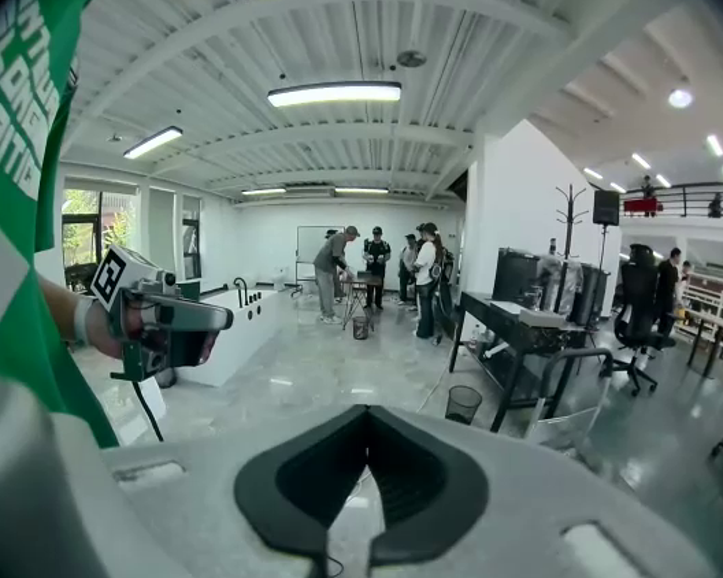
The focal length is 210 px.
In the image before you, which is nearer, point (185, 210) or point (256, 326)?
point (256, 326)

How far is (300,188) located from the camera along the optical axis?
4539mm

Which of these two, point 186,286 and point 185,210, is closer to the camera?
point 186,286

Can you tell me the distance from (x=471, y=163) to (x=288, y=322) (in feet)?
12.05

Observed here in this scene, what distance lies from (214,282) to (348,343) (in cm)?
454.2

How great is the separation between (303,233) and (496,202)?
154.15 inches

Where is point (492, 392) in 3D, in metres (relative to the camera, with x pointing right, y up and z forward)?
(1.203, -0.943, 1.572)

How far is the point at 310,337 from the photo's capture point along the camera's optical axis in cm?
262.2

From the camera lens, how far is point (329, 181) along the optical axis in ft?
14.56

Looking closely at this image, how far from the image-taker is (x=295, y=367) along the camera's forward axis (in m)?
1.92

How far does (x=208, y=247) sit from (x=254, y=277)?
57.06 inches

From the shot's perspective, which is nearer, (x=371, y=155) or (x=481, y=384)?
(x=481, y=384)

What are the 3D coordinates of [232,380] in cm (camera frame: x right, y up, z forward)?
(-117.9, -80.8, 160.7)

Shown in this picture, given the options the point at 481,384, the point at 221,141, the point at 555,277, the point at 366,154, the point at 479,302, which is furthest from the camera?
the point at 366,154

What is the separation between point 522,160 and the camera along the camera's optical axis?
2219 millimetres

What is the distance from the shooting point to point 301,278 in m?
4.91

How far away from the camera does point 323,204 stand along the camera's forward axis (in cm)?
504.8

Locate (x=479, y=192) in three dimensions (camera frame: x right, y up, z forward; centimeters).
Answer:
(130.8, 109.6, 201.5)

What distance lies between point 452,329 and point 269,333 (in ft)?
8.16

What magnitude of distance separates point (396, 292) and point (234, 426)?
479.0 centimetres

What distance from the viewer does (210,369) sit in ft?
4.75

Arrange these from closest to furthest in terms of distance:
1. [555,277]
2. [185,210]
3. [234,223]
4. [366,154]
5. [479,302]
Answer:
[479,302], [555,277], [366,154], [185,210], [234,223]

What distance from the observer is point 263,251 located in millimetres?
5331
